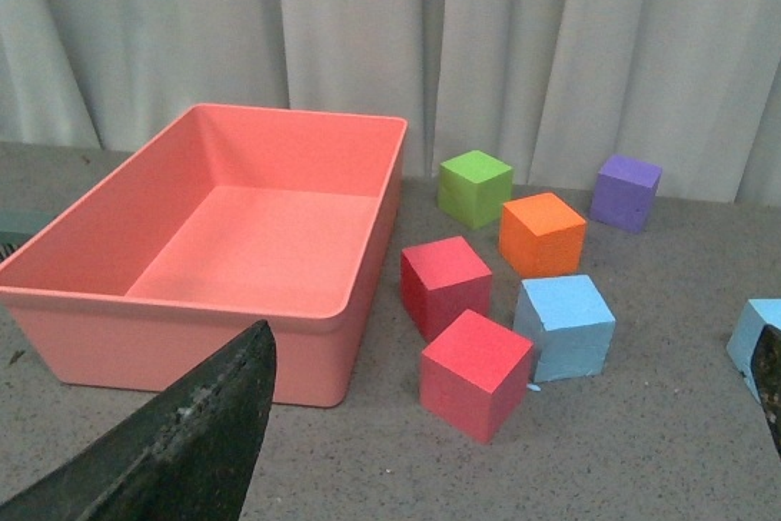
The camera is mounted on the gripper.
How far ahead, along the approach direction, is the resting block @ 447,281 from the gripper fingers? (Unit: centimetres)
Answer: About 31.2 centimetres.
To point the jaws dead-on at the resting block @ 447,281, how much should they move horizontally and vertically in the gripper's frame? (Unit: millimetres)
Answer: Shift 16 millimetres to the left and 196 millimetres down.
